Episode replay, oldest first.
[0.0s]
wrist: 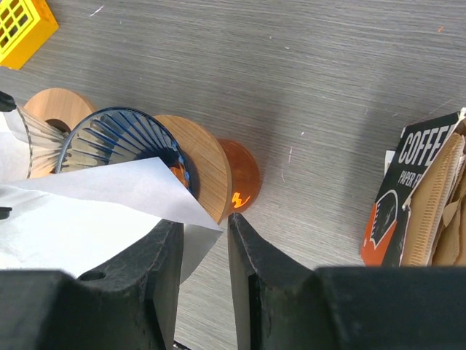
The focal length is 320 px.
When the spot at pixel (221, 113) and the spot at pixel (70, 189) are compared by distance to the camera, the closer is the spot at pixel (70, 189).
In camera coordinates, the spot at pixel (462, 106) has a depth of 29.6 cm.
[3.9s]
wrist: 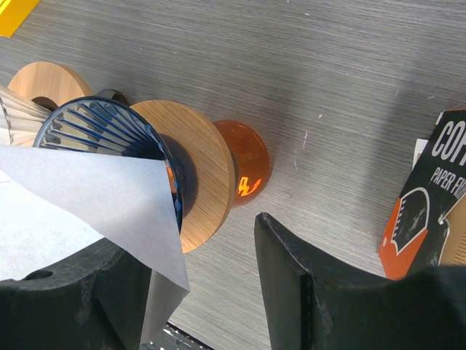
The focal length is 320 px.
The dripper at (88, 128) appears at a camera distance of 16.5 cm.
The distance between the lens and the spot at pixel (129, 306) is 9.9 cm.
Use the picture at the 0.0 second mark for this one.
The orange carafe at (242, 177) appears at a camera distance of 34.0 cm.
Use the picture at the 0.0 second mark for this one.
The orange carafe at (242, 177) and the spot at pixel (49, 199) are 21.5 cm apart.
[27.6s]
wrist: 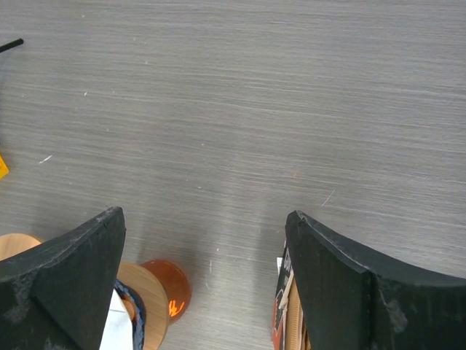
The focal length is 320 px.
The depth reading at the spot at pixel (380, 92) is 45.9 cm.
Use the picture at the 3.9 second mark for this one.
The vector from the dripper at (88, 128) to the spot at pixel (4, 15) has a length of 34.2 cm.
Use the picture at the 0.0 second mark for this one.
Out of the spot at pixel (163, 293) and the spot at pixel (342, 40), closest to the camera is the spot at pixel (163, 293).
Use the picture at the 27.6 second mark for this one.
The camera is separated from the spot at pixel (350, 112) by 45.8 cm.
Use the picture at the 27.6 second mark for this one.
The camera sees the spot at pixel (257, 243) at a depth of 43.4 cm.
